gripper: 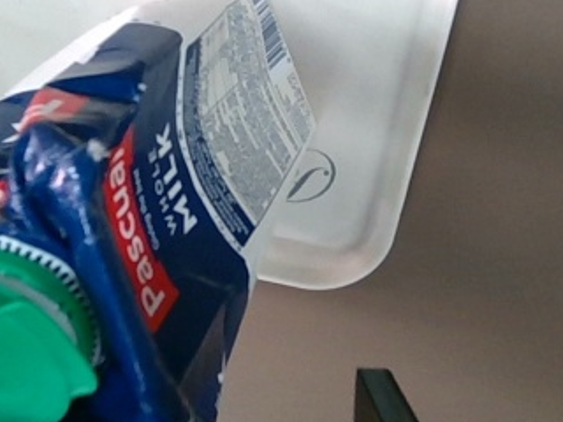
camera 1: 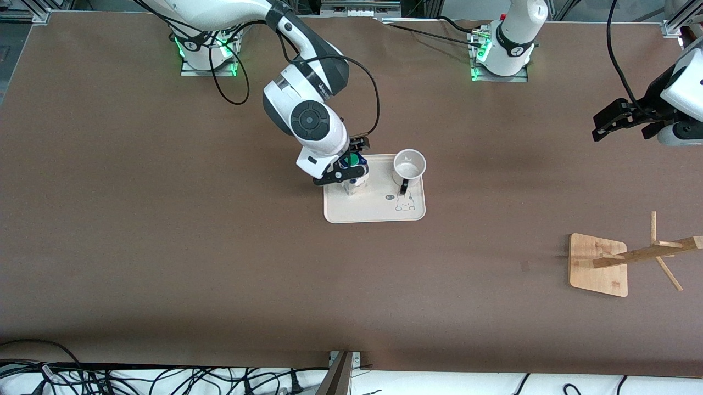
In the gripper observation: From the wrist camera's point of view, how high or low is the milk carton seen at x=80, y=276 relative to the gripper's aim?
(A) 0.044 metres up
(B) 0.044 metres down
A
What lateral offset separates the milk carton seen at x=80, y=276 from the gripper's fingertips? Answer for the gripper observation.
0.010 metres to the left
